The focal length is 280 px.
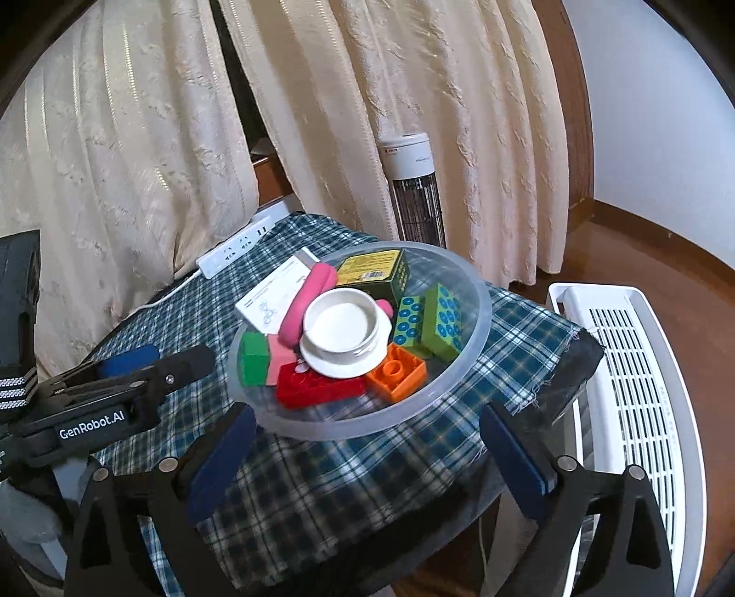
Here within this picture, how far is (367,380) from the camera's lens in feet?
0.62

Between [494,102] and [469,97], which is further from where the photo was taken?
[494,102]

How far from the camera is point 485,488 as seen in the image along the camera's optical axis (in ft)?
0.43

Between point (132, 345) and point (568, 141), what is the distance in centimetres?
221.5

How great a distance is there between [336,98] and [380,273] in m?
0.44

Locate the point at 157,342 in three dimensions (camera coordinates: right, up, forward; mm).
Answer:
(-348, -30, 371)

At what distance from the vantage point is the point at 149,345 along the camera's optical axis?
186 mm

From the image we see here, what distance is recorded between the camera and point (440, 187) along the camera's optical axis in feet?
2.62

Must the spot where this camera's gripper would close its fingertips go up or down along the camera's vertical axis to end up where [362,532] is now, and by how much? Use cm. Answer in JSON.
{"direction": "down", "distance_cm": 8.0}

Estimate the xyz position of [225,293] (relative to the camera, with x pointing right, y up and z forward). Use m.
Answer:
(-0.231, 0.049, 0.412)

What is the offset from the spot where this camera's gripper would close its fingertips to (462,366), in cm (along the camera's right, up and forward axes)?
(5.2, 1.2, 2.7)

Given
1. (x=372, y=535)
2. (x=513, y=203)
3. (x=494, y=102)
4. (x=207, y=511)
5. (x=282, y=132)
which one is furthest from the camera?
(x=513, y=203)

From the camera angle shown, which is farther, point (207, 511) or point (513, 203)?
point (513, 203)

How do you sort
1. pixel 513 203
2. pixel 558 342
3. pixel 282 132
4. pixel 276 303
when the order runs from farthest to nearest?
pixel 513 203, pixel 282 132, pixel 276 303, pixel 558 342

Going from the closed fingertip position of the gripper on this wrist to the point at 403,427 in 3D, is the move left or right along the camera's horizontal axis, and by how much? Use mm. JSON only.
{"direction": "right", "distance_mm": 20}

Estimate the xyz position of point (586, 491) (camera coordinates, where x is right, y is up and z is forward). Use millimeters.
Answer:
(59, -45, 49)

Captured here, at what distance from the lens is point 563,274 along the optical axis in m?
1.29

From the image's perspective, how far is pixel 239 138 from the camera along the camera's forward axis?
0.42m

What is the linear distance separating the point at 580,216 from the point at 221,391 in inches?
93.69

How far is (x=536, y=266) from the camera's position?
45.64 inches

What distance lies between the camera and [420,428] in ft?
0.56

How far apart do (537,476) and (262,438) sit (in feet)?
0.61

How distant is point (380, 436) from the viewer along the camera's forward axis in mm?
171

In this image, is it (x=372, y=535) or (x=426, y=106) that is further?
(x=426, y=106)

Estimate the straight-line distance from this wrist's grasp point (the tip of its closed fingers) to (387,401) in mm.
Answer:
59

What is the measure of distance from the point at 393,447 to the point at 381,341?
7.2 centimetres

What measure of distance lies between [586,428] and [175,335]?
592 millimetres
